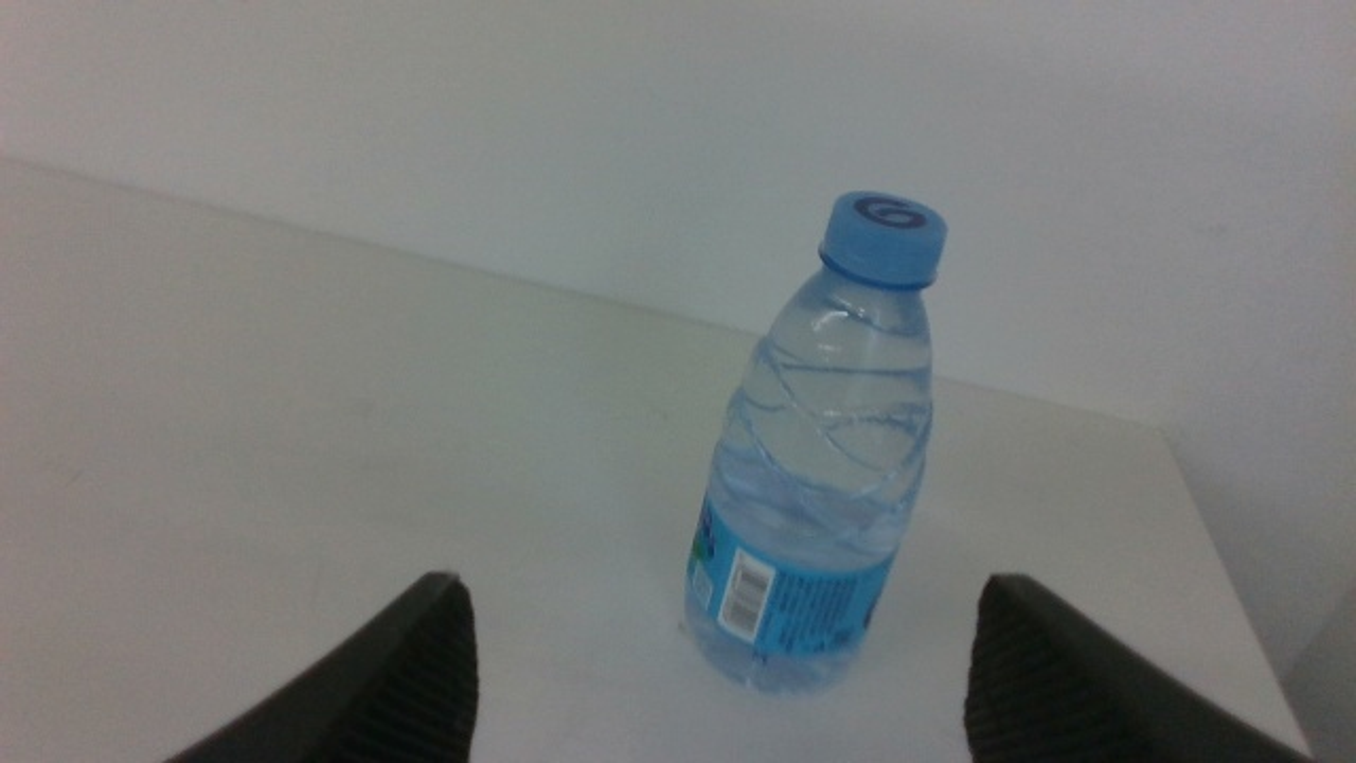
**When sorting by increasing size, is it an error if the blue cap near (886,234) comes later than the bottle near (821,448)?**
Yes

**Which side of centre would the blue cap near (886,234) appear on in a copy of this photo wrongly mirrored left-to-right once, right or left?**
Left

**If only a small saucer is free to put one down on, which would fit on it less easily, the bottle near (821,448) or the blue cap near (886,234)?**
The bottle

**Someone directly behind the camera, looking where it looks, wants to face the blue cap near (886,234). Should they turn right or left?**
Right

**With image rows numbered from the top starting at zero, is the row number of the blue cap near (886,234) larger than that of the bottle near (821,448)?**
No

